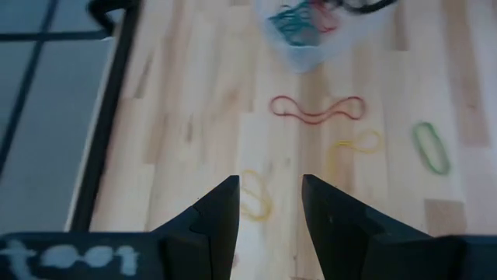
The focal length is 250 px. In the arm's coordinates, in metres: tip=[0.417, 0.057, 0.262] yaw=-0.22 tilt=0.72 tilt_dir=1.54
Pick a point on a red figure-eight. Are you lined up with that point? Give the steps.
Red figure-eight: pixel (313, 118)
Where the gripper would land if lowered straight down: (288, 220)
Gap right in the picture ≈ 0.047 m
Gap up in the picture ≈ 0.149 m
Picture right, in the arm's axes = (cos(yaw), sin(yaw)) = (cos(-0.22), sin(-0.22)) = (0.976, -0.218)
Picture up, in the arm's axes = (-sin(yaw), cos(yaw)) = (0.218, 0.976)
Move = gap right · picture right + gap up · picture up = 0.047 · (0.976, -0.218) + 0.149 · (0.218, 0.976) = (0.078, 0.135) m
Goal = tip + move = (0.417, 0.057) + (0.078, 0.135) = (0.495, 0.192) m
Length of the move = √(0.078² + 0.135²) = 0.156 m
Lined up (within 0.02 m)? 0.156 ≥ 0.02, so no
